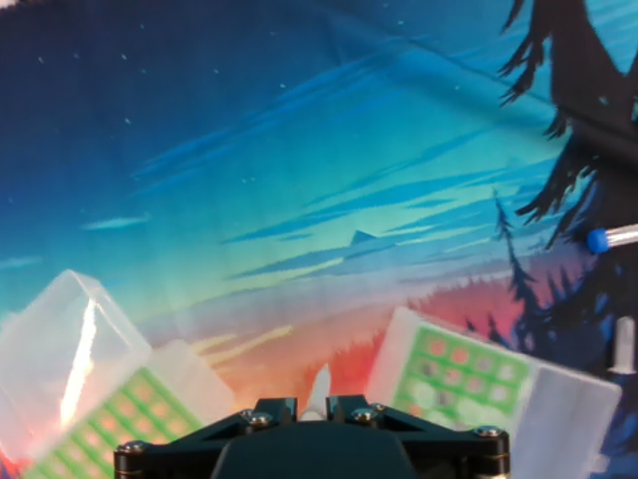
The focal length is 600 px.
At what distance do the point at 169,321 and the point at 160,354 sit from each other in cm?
3.3

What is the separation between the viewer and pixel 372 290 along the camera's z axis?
0.574 metres

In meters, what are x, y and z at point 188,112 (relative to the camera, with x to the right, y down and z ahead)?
(-0.122, -0.119, 0.563)

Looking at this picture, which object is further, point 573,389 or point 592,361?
point 592,361

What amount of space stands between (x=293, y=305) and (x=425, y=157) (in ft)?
0.619

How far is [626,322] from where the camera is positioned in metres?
0.575

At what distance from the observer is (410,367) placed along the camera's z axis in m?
0.442

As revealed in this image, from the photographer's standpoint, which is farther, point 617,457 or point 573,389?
point 617,457

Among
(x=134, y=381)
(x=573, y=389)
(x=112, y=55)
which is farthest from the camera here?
(x=112, y=55)

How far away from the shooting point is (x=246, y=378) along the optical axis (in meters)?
0.574

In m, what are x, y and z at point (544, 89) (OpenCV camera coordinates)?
(0.212, -0.141, 0.569)

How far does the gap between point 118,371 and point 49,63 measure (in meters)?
0.302

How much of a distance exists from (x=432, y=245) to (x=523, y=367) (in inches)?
6.36

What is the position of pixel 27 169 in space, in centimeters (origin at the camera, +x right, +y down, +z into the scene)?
(-27.2, -6.5, 56.2)

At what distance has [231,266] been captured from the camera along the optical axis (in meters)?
0.570

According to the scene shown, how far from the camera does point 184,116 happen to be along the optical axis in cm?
56.3

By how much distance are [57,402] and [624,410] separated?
54.4 centimetres

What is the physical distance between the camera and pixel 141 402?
0.438m

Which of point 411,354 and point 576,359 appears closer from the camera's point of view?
point 411,354

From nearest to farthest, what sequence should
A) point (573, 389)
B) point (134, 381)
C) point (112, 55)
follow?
point (134, 381) → point (573, 389) → point (112, 55)

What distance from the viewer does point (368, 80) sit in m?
0.565

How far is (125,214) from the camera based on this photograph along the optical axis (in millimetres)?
566

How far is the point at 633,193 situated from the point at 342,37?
31.2 cm
